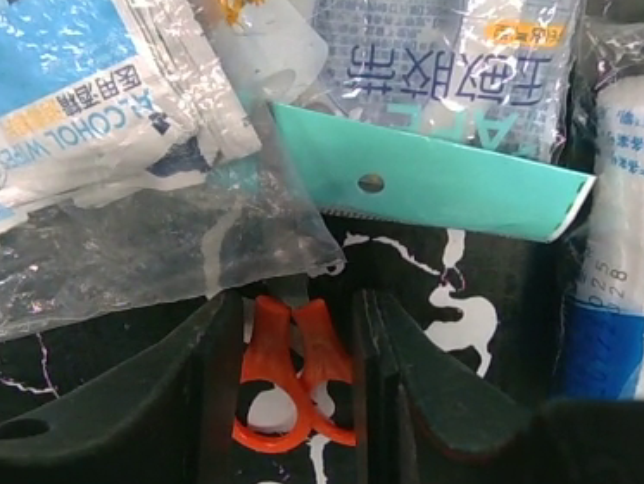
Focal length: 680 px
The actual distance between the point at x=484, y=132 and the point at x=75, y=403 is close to 7.9 cm.
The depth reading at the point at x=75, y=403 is 8.4 cm.
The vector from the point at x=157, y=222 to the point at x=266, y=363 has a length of 4.0 cm.
